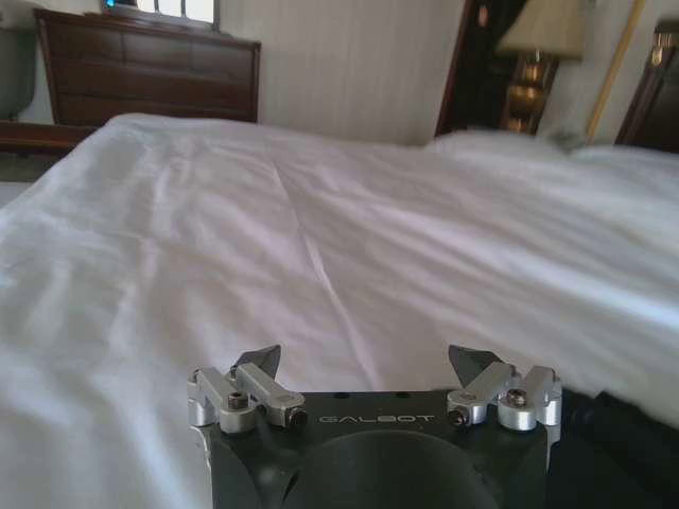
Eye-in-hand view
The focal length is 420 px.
depth at point (568, 413) = 0.33 m
depth at point (148, 385) = 0.31 m
depth at point (151, 109) = 2.49 m
depth at point (240, 89) = 2.58 m
depth at point (621, 102) = 1.96 m
depth at point (229, 37) = 2.48 m
